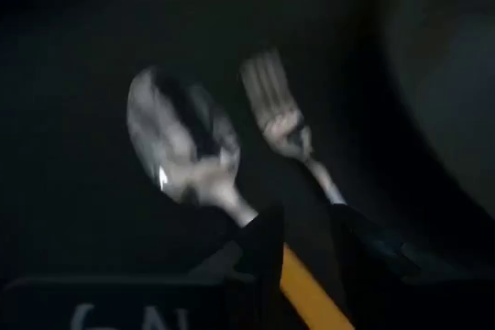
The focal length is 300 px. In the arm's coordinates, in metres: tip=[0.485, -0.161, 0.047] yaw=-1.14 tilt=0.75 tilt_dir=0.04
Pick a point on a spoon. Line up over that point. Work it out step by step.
Spoon: at (187, 154)
Where the gripper would land: (274, 234)
Offset right in the image ~ -0.046 m
Offset up in the image ~ 0.037 m
Image right, in the arm's axes = (cos(yaw), sin(yaw)) = (cos(-1.14), sin(-1.14)) = (0.418, -0.909)
Image up, in the arm's axes = (-sin(yaw), cos(yaw)) = (0.909, 0.418)
Move = offset right * image right + offset up * image up = -0.046 * (0.418, -0.909) + 0.037 * (0.909, 0.418) = (0.014, 0.057) m
Goal = tip + move = (0.485, -0.161) + (0.014, 0.057) = (0.499, -0.104) m
Distance to move = sqrt(0.014**2 + 0.057**2) = 0.059 m
Already lined up (within 0.02 m)? 0.059 >= 0.02, so no
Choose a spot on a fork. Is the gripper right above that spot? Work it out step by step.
Fork: at (283, 126)
Where the gripper would land: (274, 234)
Offset right in the image ~ 0.003 m
Offset up in the image ~ 0.058 m
Image right, in the arm's axes = (cos(yaw), sin(yaw)) = (cos(-1.14), sin(-1.14)) = (0.418, -0.909)
Image up, in the arm's axes = (-sin(yaw), cos(yaw)) = (0.909, 0.418)
Move = offset right * image right + offset up * image up = 0.003 * (0.418, -0.909) + 0.058 * (0.909, 0.418) = (0.054, 0.022) m
Goal = tip + move = (0.485, -0.161) + (0.054, 0.022) = (0.539, -0.139) m
Distance to move = sqrt(0.054**2 + 0.022**2) = 0.058 m
Lined up (within 0.02 m)? 0.058 >= 0.02, so no
